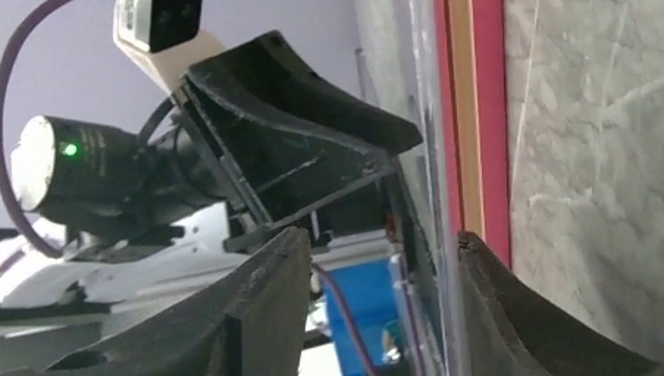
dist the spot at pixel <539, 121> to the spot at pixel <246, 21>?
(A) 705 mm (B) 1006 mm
A
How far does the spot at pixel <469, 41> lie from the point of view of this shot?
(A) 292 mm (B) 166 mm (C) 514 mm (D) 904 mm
B
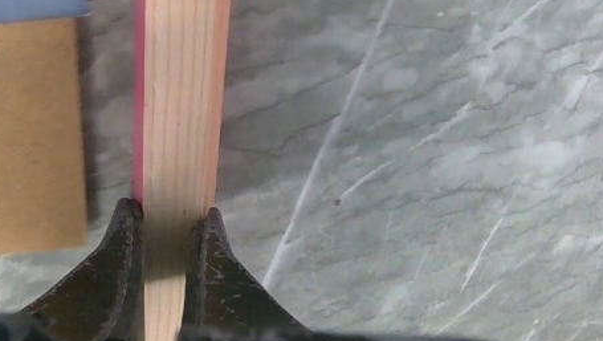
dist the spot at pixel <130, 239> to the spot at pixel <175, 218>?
18 mm.
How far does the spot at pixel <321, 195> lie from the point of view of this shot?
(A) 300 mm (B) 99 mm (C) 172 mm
C
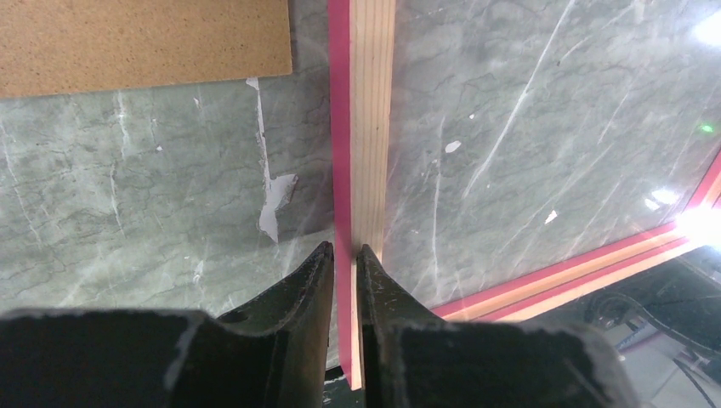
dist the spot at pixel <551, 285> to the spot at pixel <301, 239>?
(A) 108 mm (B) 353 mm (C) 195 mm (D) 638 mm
C
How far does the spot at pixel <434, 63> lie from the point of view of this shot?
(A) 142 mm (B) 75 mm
A
